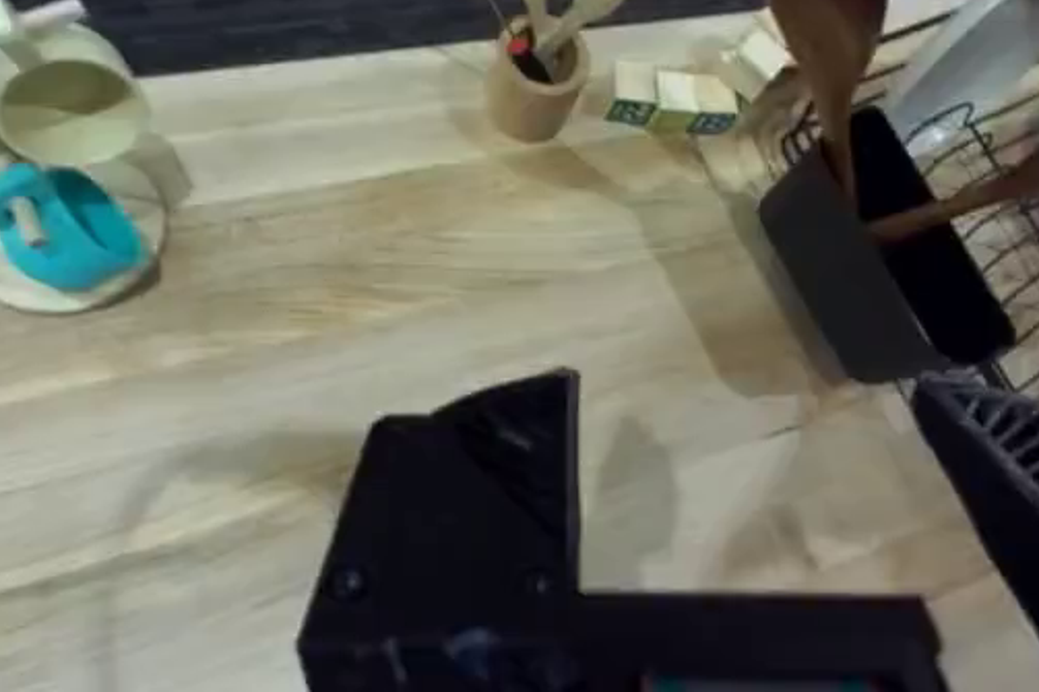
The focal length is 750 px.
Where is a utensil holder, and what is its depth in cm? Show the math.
Location: (905, 308)
Endpoints: (810, 154), (941, 369)
Span in pixels = √((941 − 810)² + (369 − 154)²) = 252 px
Physical span ≈ 14.0 cm
Depth = focal length × physical span / span in pixels = 750 × 14.0 / 252 = 41.7 cm
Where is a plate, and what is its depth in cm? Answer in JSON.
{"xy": [992, 42], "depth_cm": 52.5}
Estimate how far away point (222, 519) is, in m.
0.403
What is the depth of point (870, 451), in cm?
52.1
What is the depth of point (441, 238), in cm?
47.9
